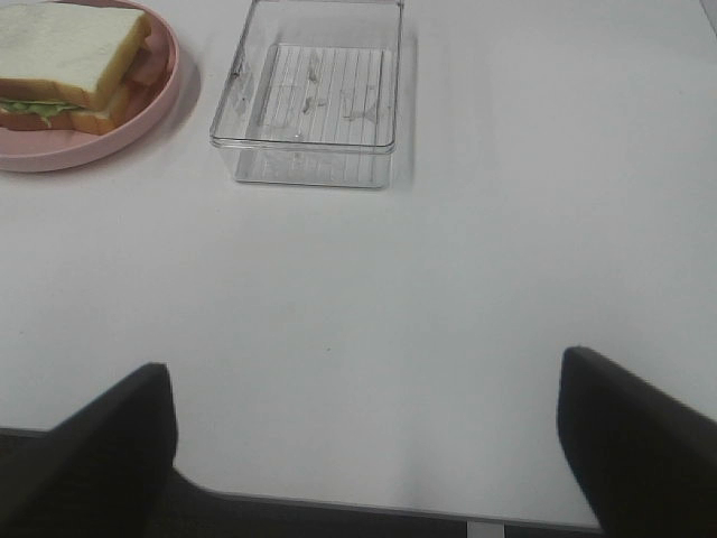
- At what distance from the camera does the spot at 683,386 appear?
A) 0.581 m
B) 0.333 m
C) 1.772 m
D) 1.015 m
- B) 0.333 m
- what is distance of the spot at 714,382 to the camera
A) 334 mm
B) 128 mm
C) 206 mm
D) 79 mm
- A) 334 mm
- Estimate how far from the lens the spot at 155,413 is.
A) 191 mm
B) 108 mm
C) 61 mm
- B) 108 mm
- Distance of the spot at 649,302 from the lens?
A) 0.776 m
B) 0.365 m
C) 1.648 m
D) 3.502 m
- B) 0.365 m
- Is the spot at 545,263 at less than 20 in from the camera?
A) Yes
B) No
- A) Yes
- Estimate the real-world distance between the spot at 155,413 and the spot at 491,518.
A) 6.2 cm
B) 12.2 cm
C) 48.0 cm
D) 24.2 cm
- D) 24.2 cm
